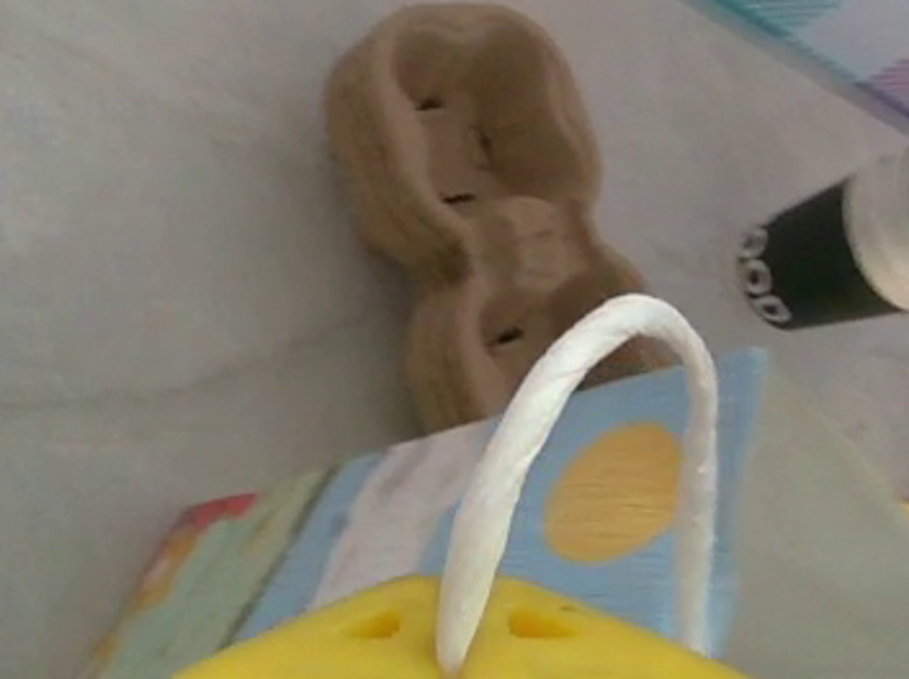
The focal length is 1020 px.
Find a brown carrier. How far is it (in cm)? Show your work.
Position in the image: (469, 183)
Opposite edges: (364, 241), (600, 159)
Apparent span = √((600 − 364)² + (241 − 159)²) = 250 px
Real span ≈ 10.9 cm
Depth = focal length × real span / apparent span = 1020 × 10.9 / 250 = 44.5 cm
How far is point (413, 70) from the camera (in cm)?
42.4
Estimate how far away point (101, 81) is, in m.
0.410
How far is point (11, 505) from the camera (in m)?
0.345
